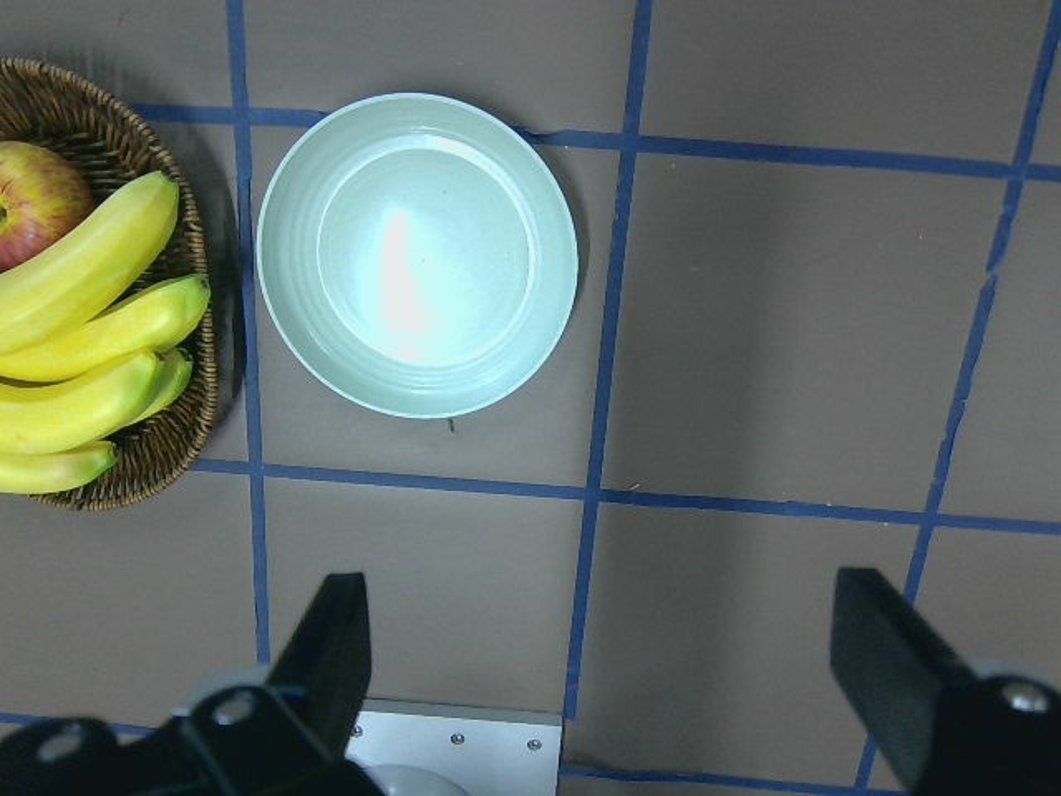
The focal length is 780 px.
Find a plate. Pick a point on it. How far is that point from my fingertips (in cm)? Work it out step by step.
Where the fingertips would meet: pixel (599, 583), depth ≈ 15.9 cm
Plate: pixel (418, 249), depth ≈ 48.7 cm
Forward = object depth - fingertip depth = 48.7 - 15.9 = 32.8 cm
Right of the fingertips ≈ -9.0 cm
Down from the fingertips ≈ -13.0 cm
Distance = √(forward² + right² + down²) = √(32.8² + (-9.0)² + (-13.0)²) = 36.4 cm
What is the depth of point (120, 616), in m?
0.587
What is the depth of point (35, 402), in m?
0.450
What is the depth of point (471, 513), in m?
0.552
